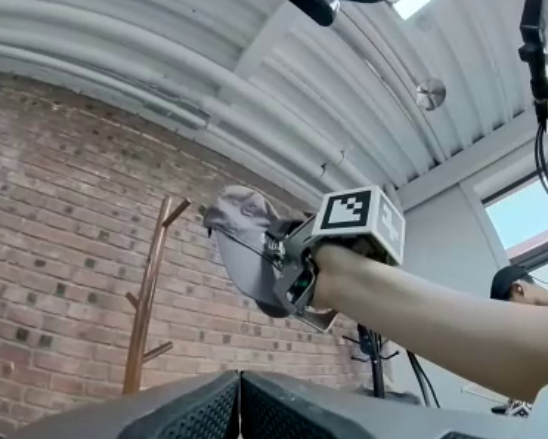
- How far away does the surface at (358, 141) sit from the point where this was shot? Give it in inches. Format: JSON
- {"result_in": 72.0}
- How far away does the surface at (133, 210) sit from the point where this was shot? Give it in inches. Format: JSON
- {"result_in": 32.4}
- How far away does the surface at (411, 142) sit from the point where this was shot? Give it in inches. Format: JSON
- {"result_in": 72.5}
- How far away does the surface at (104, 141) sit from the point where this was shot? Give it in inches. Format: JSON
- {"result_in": 35.0}
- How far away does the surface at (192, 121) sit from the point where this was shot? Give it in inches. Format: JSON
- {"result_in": 47.0}
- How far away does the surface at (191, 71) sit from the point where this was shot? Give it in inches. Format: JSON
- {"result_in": 44.5}
